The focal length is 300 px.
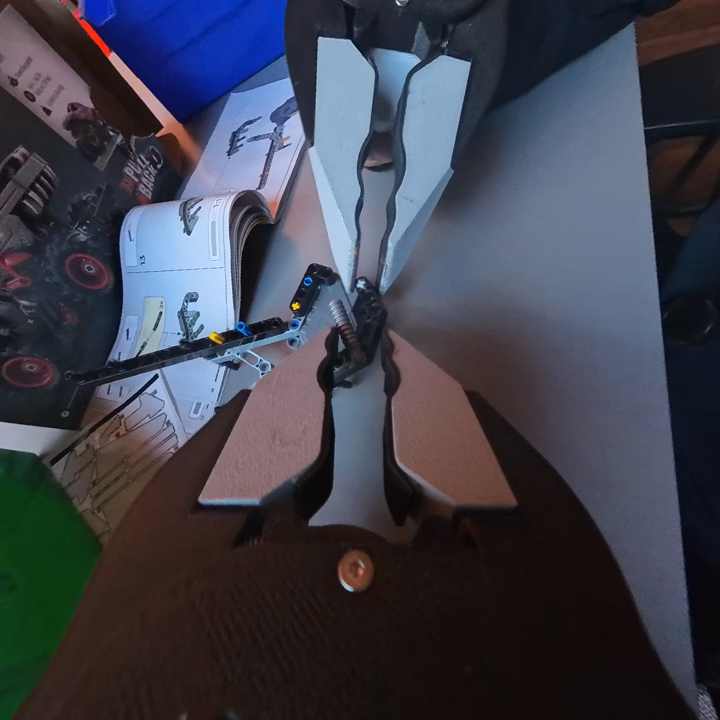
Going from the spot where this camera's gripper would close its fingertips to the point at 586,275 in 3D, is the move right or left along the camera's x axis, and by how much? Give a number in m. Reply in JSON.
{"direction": "right", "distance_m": 0.122}

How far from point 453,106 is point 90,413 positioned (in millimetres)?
314

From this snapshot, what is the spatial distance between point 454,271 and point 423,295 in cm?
2.4

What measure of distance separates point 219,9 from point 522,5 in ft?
0.975

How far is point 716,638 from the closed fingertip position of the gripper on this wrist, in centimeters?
35.0

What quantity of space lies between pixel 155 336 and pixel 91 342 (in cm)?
5.1

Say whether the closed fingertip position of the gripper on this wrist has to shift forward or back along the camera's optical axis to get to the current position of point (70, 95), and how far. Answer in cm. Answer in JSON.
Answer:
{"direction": "forward", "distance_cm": 7.5}

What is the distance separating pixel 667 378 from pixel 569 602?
214mm

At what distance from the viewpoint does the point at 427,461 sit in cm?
7.3

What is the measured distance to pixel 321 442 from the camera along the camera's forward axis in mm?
77

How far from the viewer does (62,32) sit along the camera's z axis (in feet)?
0.911

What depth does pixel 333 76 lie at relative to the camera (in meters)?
0.126

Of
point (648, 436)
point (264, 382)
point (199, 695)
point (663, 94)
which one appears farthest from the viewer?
point (663, 94)

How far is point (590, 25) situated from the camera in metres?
0.197

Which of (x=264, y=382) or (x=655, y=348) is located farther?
(x=655, y=348)

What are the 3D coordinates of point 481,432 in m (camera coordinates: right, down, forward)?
(0.032, 0.019, 0.080)

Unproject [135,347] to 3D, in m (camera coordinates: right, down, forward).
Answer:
(-0.183, -0.010, 0.247)

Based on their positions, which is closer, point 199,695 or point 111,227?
point 199,695

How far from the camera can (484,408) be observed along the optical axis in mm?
87

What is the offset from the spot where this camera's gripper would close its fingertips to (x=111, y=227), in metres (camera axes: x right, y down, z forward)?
(-0.209, -0.097, 0.102)

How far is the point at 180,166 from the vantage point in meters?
0.323

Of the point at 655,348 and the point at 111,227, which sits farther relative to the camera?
the point at 111,227

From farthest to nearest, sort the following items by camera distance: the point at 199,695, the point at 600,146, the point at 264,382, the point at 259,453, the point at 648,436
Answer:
the point at 600,146, the point at 648,436, the point at 264,382, the point at 259,453, the point at 199,695

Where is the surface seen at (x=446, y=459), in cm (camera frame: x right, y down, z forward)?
(2.1, 2.4, 7.3)

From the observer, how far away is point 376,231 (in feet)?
0.713

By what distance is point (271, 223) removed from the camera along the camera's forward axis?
0.805 feet

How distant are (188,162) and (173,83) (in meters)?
0.092
